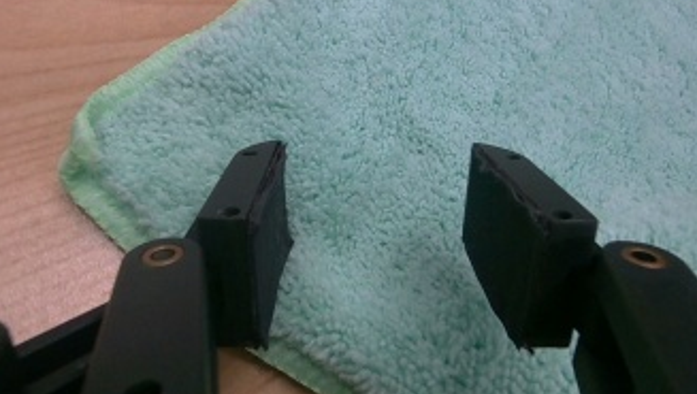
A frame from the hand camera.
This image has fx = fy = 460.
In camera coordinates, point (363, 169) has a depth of 11.0 cm.
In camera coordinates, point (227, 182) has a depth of 8.4 cm.
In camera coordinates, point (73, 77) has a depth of 10.7 cm.
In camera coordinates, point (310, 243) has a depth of 10.0 cm.
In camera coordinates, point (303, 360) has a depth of 9.1 cm.
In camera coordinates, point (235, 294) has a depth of 7.5 cm.
